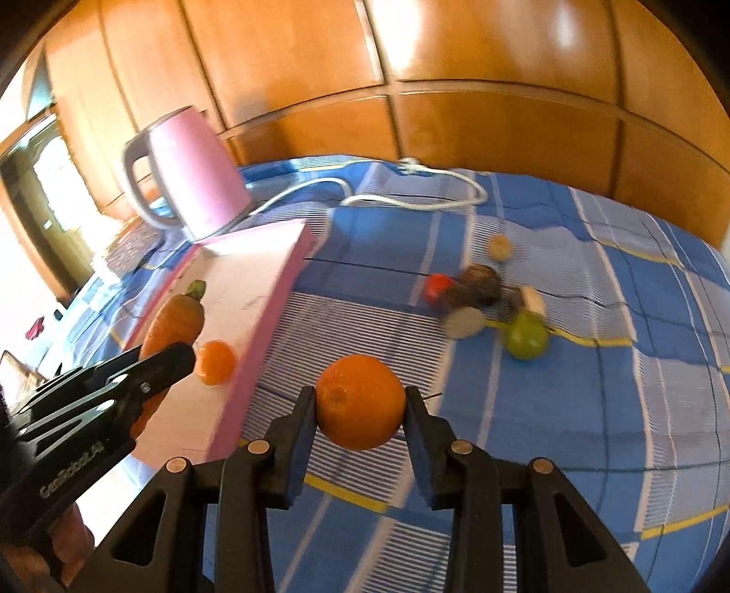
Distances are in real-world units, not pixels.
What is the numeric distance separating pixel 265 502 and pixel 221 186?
0.462m

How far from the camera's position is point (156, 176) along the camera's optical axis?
1.047 feet

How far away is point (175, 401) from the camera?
0.691ft

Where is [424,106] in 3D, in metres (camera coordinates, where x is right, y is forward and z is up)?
(0.104, 0.345, 0.338)

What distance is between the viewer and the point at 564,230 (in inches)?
9.82

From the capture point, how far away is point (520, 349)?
173 millimetres

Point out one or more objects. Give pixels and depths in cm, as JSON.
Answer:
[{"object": "orange", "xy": [361, 402], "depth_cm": 10.1}]

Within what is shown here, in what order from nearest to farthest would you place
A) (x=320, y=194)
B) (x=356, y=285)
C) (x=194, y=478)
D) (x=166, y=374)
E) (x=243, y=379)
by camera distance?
(x=194, y=478)
(x=166, y=374)
(x=243, y=379)
(x=356, y=285)
(x=320, y=194)

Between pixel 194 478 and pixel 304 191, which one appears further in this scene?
pixel 304 191

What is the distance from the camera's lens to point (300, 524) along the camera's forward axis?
0.135 meters

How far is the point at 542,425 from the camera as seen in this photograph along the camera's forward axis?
14.4cm

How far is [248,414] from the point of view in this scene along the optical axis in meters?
0.194

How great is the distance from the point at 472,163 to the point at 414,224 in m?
0.217

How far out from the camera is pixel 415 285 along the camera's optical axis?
0.255m

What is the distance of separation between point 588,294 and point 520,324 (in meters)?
0.106

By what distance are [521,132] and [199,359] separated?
0.514 meters

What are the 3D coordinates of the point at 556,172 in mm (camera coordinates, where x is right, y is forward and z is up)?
(325, 330, 241)

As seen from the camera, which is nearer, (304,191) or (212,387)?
(212,387)
